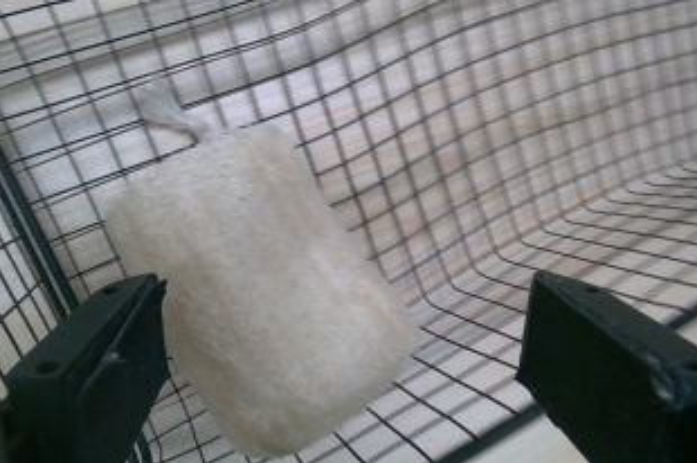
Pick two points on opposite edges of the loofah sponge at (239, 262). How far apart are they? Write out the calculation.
True span ≈ 7.5 cm
Endpoints: (170, 160), (345, 417)
Apparent span = √((345 - 170)² + (417 - 160)²) = 311 px
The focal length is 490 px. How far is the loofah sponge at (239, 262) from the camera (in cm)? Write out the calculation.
Depth = focal length · true span / apparent span = 490 · 7.5 / 311 = 11.8 cm
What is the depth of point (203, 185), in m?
0.11
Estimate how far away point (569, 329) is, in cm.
8.2
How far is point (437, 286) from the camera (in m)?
0.21
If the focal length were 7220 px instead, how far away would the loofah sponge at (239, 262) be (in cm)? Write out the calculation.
Depth = focal length · true span / apparent span = 7220 · 7.5 / 311 = 174.1 cm
